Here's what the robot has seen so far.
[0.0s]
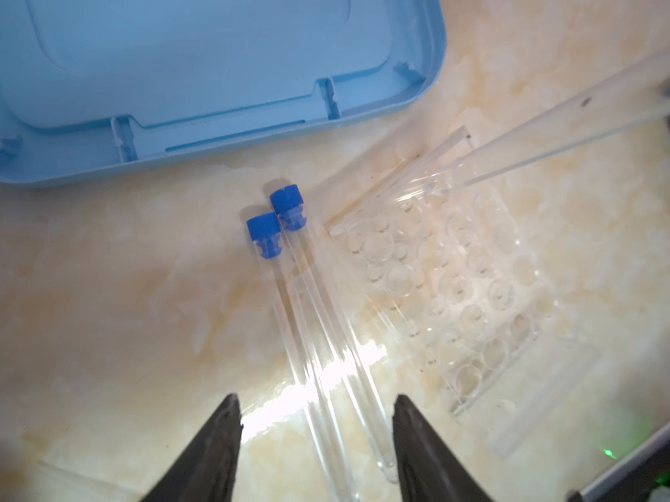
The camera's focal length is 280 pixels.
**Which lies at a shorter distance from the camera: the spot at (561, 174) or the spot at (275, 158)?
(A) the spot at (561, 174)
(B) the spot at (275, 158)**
B

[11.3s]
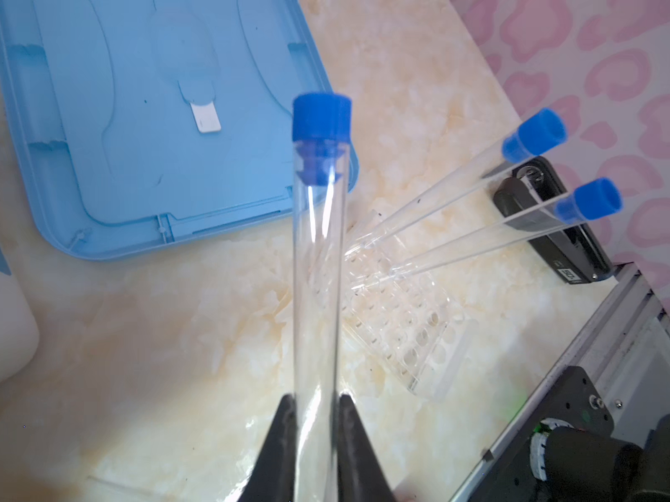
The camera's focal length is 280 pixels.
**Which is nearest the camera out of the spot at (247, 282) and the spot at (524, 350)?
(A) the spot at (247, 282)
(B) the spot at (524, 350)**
A

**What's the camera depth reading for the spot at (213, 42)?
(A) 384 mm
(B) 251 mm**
B

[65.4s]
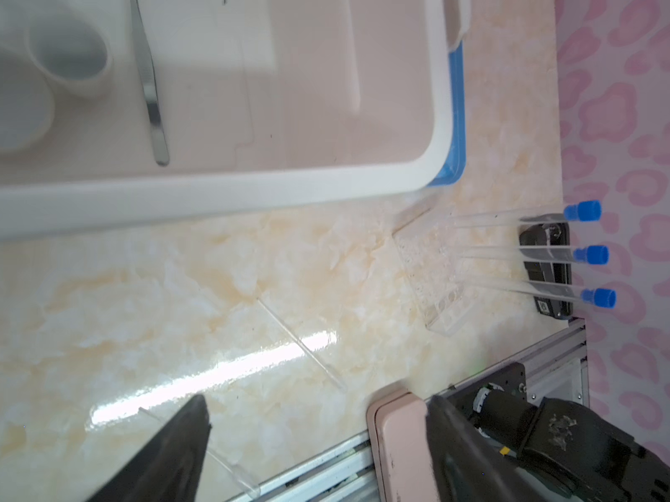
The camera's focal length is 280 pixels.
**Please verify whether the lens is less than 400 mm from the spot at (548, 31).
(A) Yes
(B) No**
B

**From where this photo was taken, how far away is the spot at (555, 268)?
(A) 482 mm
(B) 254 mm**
A

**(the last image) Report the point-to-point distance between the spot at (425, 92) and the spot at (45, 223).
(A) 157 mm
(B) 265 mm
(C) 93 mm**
A

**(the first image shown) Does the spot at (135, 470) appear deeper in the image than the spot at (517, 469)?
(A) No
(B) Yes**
A

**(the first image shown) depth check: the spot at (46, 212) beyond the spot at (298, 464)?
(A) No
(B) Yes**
A

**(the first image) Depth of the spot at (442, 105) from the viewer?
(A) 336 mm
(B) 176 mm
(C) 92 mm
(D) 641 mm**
B

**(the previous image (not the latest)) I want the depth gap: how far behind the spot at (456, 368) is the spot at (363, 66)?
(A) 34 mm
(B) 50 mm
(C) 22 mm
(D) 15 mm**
B

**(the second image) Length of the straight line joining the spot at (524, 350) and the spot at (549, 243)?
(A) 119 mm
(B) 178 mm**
A

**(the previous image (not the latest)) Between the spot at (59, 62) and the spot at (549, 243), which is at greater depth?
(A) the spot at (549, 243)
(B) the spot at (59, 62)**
A

